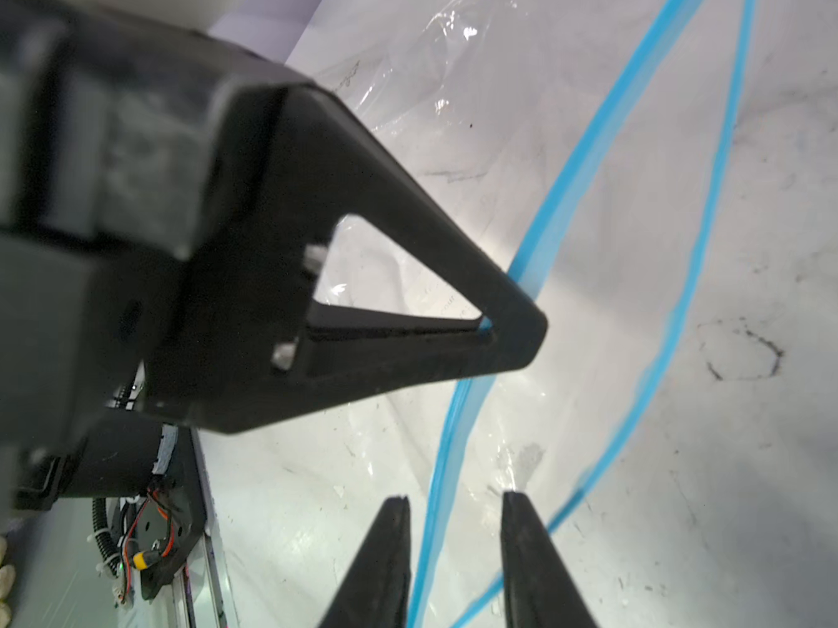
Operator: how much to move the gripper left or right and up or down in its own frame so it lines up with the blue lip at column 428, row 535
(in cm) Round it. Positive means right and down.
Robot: [-1, 8]
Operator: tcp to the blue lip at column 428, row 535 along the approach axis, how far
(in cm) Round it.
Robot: 5
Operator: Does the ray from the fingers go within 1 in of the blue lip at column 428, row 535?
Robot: no
